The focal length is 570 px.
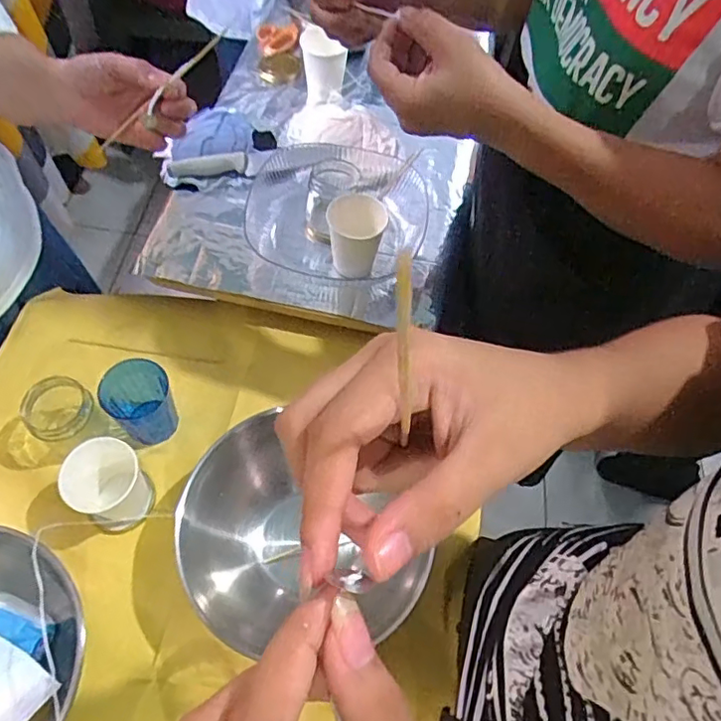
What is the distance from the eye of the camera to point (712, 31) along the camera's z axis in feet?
1.318

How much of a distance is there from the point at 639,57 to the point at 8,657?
730mm

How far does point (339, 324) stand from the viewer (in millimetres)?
726

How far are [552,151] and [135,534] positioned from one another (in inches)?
21.43

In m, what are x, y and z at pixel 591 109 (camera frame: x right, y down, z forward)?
(0.197, -0.214, 0.490)

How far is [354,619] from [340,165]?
2.262 feet

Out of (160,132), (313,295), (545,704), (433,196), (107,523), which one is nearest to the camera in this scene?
(545,704)

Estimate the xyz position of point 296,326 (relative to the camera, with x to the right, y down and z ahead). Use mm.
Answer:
(-83, -44, 740)

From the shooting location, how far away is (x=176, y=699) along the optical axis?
541 millimetres

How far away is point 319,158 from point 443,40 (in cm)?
40.5

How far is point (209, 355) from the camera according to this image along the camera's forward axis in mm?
723

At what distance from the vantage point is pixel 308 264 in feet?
2.543

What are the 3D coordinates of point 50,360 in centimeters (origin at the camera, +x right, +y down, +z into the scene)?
(-38.2, 0.1, 70.5)

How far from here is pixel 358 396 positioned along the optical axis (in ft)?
0.598

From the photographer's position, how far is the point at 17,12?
115.7 centimetres

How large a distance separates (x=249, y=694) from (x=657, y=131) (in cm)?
52.0

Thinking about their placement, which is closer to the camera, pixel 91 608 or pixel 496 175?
pixel 91 608

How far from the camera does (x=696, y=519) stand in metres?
0.221

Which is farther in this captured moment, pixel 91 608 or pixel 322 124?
pixel 322 124

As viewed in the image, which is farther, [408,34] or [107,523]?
[107,523]

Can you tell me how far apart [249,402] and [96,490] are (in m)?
0.192

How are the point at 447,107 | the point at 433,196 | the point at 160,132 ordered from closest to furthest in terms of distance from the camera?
the point at 447,107, the point at 160,132, the point at 433,196

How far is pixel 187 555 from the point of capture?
0.546 m
